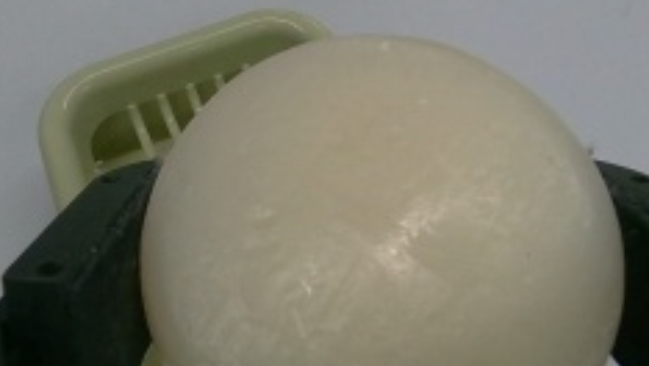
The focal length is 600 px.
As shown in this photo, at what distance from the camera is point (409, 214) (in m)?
0.069

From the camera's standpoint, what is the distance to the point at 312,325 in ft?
0.215

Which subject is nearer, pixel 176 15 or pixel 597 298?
pixel 597 298

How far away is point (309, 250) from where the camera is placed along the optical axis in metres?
0.068

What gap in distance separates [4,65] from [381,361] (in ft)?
0.603

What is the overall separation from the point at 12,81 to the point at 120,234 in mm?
147

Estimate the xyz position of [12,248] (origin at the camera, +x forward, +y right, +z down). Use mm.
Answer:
(169, -89, 19)

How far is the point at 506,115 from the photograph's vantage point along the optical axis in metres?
0.076

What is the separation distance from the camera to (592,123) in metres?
0.200

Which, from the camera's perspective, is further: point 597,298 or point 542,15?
point 542,15

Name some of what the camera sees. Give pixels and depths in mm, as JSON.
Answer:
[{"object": "pale green slotted dish", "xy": [134, 103], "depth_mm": 167}]

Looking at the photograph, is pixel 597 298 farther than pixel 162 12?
No

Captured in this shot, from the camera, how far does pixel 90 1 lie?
21.0 centimetres

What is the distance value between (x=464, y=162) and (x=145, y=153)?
0.385ft

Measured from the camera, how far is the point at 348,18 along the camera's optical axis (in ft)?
0.703

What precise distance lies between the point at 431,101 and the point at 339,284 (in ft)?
0.085

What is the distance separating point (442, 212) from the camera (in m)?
0.069

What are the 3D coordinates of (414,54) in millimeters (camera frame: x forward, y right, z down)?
(81, 12, -18)
